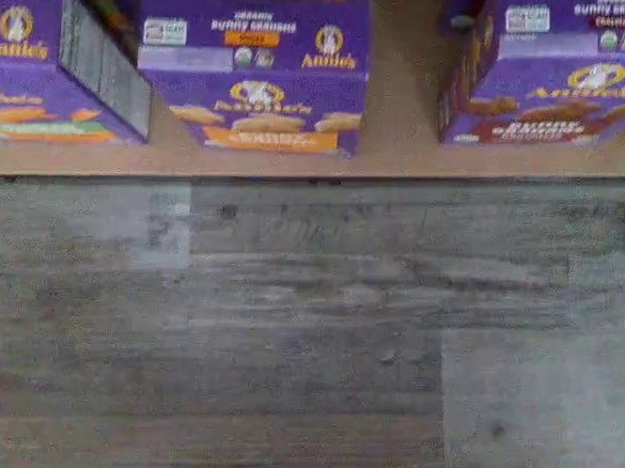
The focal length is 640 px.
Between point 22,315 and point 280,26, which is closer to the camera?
point 280,26

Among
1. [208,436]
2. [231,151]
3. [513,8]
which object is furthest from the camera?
[208,436]

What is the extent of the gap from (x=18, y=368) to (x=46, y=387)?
0.03 m

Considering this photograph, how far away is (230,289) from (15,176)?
0.24 m

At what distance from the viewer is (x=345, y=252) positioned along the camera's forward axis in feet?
2.09

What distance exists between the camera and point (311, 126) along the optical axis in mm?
480

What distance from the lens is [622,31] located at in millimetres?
374

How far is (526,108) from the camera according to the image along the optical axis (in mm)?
463

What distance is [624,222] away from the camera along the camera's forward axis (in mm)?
632

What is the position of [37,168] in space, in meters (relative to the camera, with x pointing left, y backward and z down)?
(0.244, -0.581, -0.058)

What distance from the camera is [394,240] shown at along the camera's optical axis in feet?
2.09

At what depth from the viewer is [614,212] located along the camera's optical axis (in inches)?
24.94

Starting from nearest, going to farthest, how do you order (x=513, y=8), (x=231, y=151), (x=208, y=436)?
(x=513, y=8) → (x=231, y=151) → (x=208, y=436)

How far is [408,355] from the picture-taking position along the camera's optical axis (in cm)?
62.3

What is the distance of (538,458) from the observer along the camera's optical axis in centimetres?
60.7

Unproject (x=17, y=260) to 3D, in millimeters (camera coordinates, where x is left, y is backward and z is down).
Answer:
(292, -646, 26)

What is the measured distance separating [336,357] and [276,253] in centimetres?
11.8

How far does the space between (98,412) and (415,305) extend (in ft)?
1.06

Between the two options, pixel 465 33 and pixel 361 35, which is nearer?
pixel 361 35

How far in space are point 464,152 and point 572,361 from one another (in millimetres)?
230

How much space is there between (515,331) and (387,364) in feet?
0.42

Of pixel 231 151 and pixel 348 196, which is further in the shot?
pixel 348 196

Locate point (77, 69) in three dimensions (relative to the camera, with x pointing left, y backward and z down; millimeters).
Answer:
(150, -417, -104)
